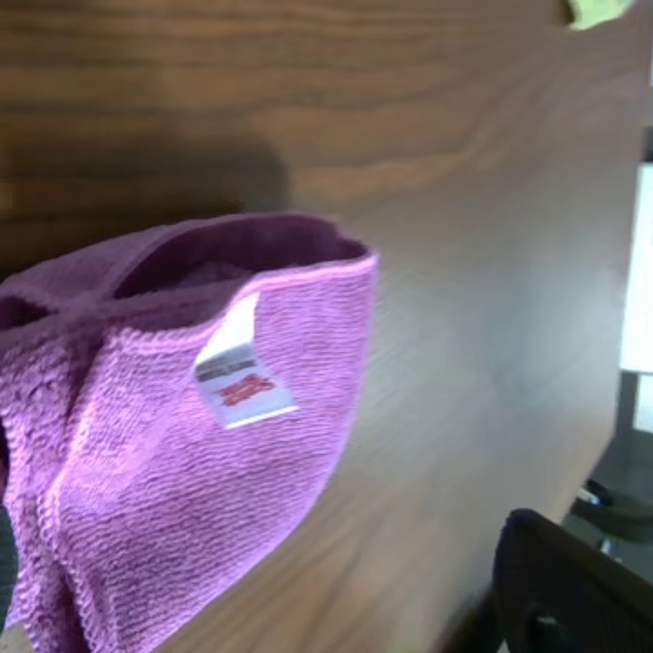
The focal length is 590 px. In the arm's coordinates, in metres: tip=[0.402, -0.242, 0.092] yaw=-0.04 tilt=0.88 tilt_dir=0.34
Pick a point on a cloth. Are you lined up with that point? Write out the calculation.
Cloth: pixel (66, 432)
Spot straight below the gripper: (64, 449)
Offset right in the image ≈ 0.002 m
Offset up in the image ≈ 0.003 m
Image right, in the arm's axes = (cos(yaw), sin(yaw)) = (cos(-0.04), sin(-0.04)) = (0.999, -0.040)
Image up, in the arm's axes = (-sin(yaw), cos(yaw)) = (0.040, 0.999)
Move = offset right * image right + offset up * image up = 0.002 * (0.999, -0.040) + 0.003 * (0.040, 0.999) = (0.002, 0.003) m
Goal = tip + move = (0.402, -0.242) + (0.002, 0.003) = (0.404, -0.239) m
Length of the move = sqrt(0.002^2 + 0.003^2) = 0.004 m
Lined up (within 0.02 m)? 0.004 < 0.02, so yes
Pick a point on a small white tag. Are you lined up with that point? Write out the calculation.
Small white tag: pixel (247, 396)
Spot straight below the gripper: (64, 449)
Offset right in the image ≈ 0.042 m
Offset up in the image ≈ 0.007 m
Image right, in the arm's axes = (cos(yaw), sin(yaw)) = (cos(-0.04), sin(-0.04)) = (0.999, -0.040)
Image up, in the arm's axes = (-sin(yaw), cos(yaw)) = (0.040, 0.999)
Move = offset right * image right + offset up * image up = 0.042 * (0.999, -0.040) + 0.007 * (0.040, 0.999) = (0.042, 0.005) m
Goal = tip + move = (0.402, -0.242) + (0.042, 0.005) = (0.444, -0.237) m
Length of the move = sqrt(0.042^2 + 0.005^2) = 0.042 m
Lined up (within 0.02 m)? 0.042 >= 0.02, so no
